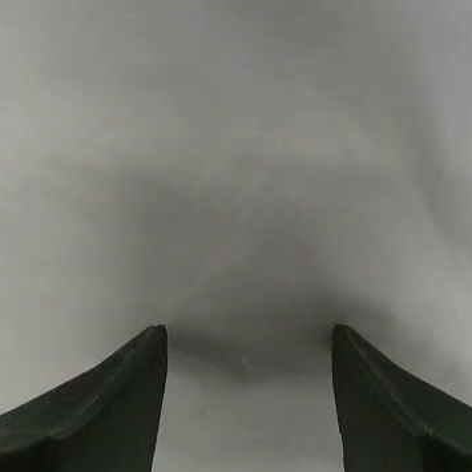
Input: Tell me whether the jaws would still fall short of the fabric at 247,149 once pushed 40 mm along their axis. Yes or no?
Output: No
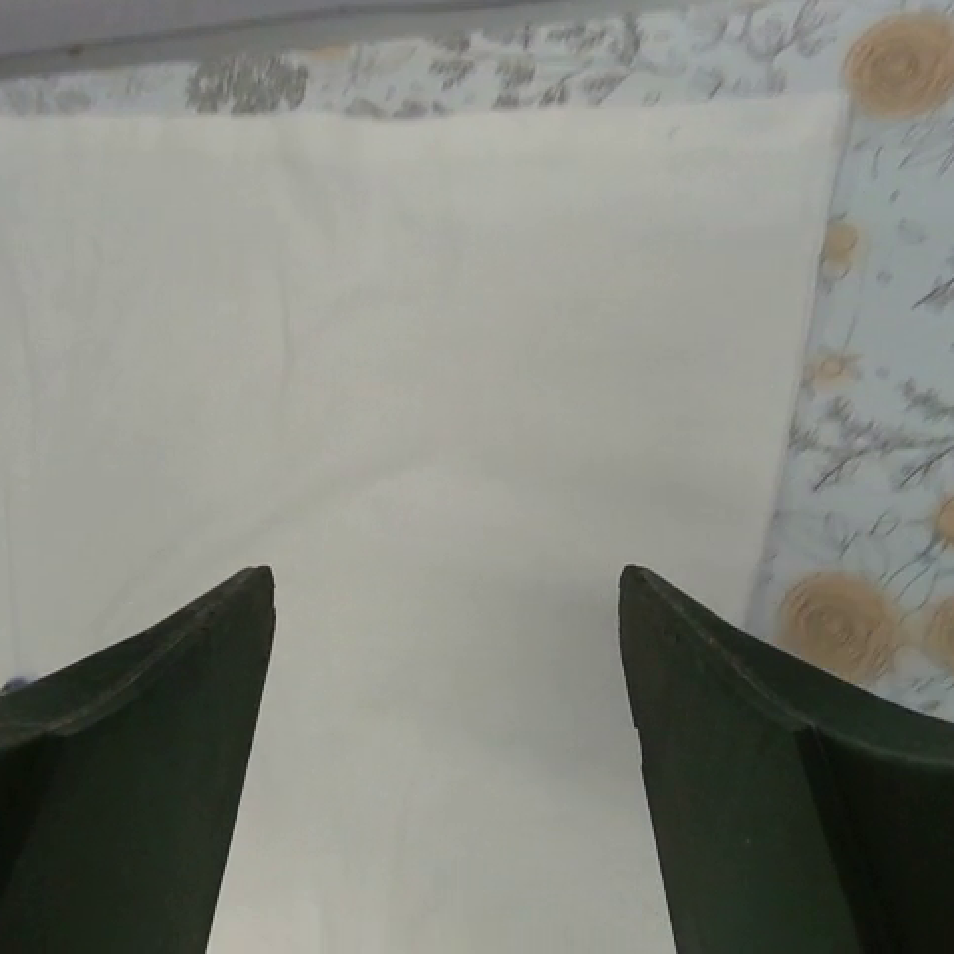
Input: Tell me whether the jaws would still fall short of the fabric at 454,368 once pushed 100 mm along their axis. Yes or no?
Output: Yes
